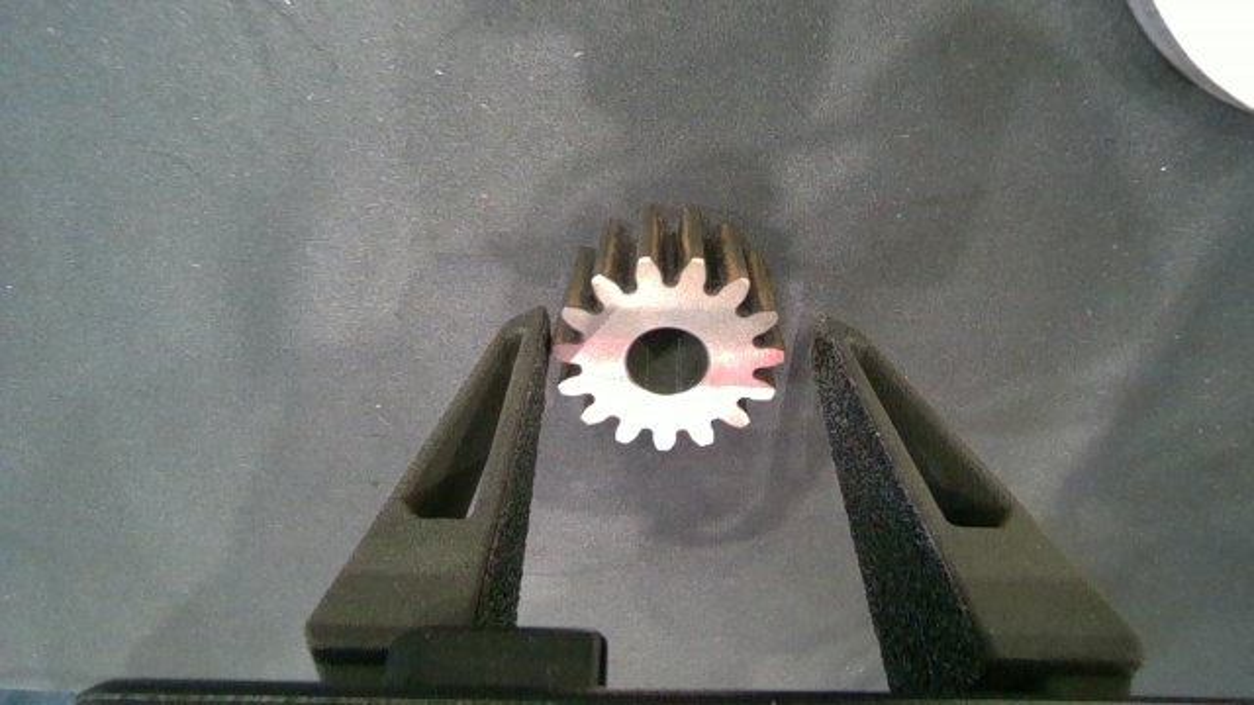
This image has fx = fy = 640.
the small gear real width: 4.0 centimetres
the small gear depth: 12.0 centimetres
